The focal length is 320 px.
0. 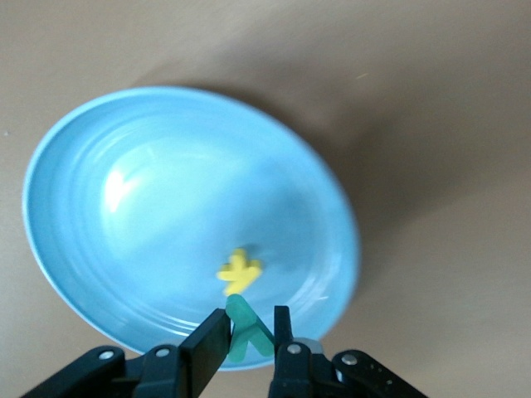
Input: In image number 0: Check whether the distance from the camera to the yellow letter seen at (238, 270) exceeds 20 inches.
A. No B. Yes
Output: A
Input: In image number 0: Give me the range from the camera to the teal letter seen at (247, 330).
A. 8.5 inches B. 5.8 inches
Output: B
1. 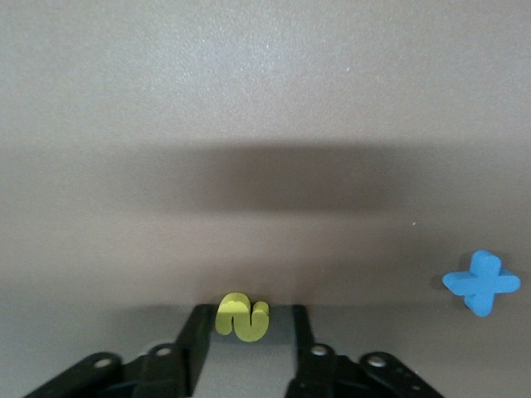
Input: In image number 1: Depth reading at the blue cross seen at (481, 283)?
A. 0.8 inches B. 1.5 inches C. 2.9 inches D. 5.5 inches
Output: D
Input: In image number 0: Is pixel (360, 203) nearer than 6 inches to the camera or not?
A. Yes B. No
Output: B
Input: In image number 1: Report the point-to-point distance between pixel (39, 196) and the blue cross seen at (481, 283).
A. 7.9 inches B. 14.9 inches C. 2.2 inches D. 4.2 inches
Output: A
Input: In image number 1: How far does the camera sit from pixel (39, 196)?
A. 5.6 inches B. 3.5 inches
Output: A
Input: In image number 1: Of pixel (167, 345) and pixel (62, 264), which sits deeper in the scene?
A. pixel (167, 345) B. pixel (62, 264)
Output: B
